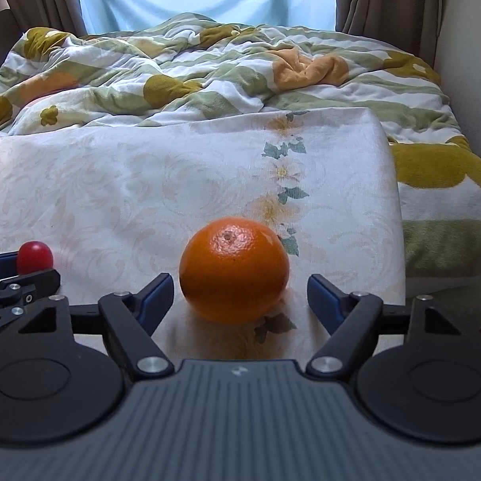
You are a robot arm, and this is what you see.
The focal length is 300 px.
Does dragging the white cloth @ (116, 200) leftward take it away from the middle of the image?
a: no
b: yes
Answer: b
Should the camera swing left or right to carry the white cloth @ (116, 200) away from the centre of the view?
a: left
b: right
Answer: b
